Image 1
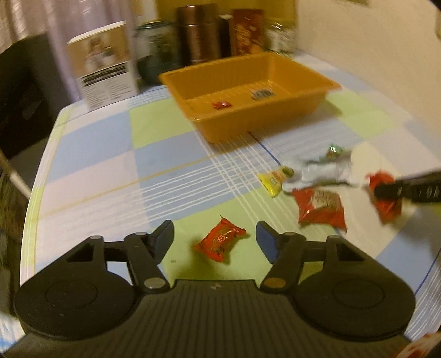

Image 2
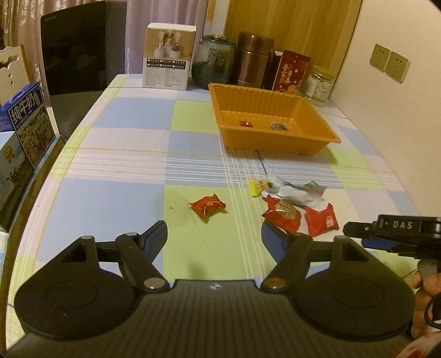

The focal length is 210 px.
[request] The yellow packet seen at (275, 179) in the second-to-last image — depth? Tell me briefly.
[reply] 8.9 in or so.
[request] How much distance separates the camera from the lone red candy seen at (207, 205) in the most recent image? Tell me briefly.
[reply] 10.5 in.
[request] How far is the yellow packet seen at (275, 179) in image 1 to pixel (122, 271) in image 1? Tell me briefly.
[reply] 7.5 in or so.
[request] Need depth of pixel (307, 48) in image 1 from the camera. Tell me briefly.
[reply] 23.8 in.
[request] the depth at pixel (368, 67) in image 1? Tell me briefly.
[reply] Estimated at 16.3 in.
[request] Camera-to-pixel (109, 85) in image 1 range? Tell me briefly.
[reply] Close to 15.5 in.
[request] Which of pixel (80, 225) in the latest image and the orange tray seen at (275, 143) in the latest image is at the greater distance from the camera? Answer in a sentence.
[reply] That's the orange tray seen at (275, 143) in the latest image.
